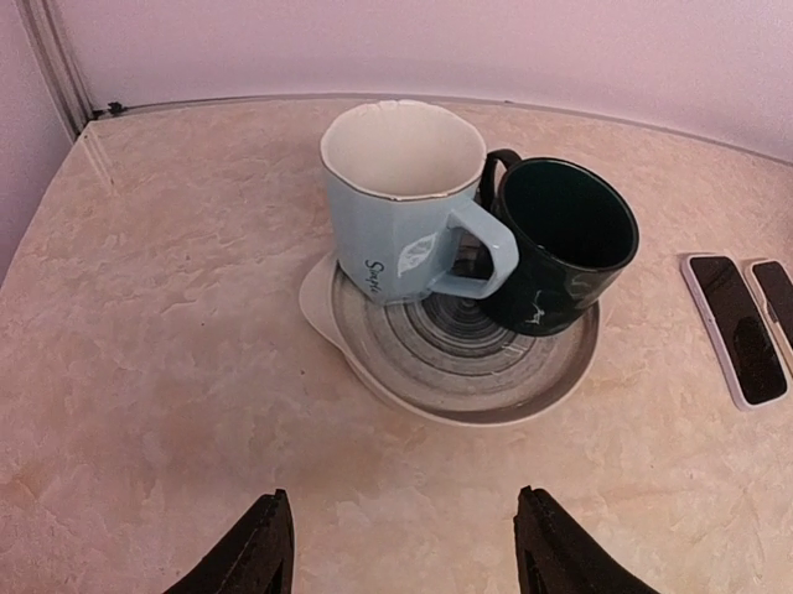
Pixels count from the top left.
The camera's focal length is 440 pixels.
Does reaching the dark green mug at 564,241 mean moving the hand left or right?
Right
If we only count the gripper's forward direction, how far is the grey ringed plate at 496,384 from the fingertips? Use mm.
152 mm
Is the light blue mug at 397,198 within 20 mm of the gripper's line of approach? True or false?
False
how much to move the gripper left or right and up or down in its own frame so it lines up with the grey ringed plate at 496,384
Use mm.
61 mm to the right / 78 mm down
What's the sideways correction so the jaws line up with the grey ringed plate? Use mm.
61 mm to the right
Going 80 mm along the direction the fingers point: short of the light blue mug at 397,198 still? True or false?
True
